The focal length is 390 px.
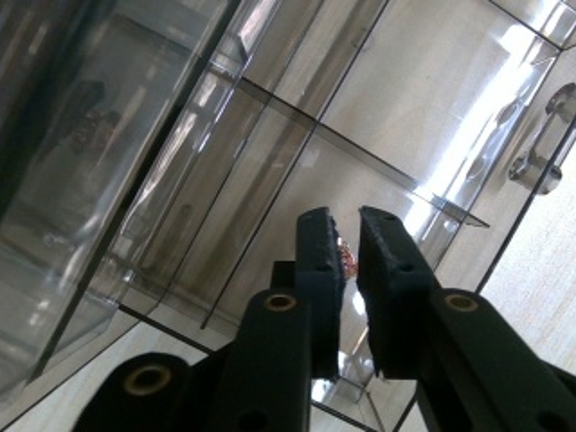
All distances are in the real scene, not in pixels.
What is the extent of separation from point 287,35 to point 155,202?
7.4cm

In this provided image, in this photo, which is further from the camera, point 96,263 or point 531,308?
point 531,308

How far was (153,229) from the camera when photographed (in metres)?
0.141

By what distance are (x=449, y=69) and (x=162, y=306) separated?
0.133 meters

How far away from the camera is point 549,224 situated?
139mm

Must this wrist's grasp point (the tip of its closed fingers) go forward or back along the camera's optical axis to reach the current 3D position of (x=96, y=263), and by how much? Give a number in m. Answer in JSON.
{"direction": "back", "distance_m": 0.041}

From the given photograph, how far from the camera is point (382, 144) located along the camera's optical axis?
13.8 centimetres

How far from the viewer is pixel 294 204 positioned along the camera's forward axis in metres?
0.140

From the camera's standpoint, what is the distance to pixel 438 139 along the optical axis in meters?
0.137

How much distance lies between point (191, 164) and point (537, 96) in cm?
12.6

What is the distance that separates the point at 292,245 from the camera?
141 millimetres

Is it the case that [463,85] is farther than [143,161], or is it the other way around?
[463,85]

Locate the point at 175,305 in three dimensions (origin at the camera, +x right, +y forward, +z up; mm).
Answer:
(-40, 143, -32)

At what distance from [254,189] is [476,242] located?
8.3 centimetres

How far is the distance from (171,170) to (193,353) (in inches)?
2.63

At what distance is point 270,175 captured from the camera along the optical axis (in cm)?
13.9

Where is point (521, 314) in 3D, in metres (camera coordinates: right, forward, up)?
(0.088, 0.142, -0.037)

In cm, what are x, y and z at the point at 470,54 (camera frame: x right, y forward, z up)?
(6.5, 13.5, 5.7)

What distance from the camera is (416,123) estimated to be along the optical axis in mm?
137

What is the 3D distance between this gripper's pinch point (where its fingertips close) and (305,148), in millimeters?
42

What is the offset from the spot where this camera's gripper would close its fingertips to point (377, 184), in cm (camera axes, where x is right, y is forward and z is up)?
(1.6, 2.6, 1.9)

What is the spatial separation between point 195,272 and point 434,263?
0.286ft

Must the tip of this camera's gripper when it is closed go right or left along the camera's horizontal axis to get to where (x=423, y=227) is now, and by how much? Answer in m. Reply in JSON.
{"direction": "right", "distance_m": 0.033}

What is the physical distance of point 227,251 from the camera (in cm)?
14.1

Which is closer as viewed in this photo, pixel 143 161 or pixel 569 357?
pixel 143 161
